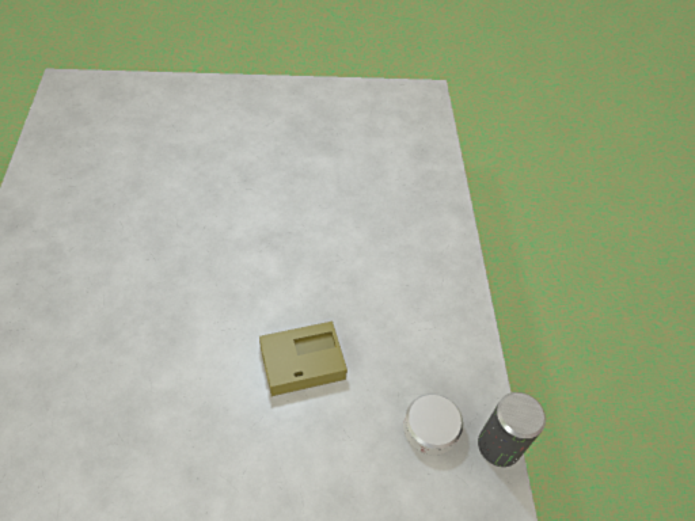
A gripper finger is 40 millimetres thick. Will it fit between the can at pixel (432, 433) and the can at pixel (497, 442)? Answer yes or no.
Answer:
no
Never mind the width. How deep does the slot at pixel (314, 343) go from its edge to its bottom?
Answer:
roughly 10 millimetres
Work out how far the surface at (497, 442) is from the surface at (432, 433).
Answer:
roughly 94 millimetres
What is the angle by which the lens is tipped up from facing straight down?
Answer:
roughly 37°
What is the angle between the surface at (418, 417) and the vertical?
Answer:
roughly 90°
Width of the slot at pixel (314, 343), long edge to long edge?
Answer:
roughly 29 millimetres
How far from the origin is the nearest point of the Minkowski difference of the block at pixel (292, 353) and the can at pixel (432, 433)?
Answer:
roughly 106 millimetres
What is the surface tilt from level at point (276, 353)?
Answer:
roughly 0°
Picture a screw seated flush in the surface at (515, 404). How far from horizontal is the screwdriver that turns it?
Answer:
roughly 90°
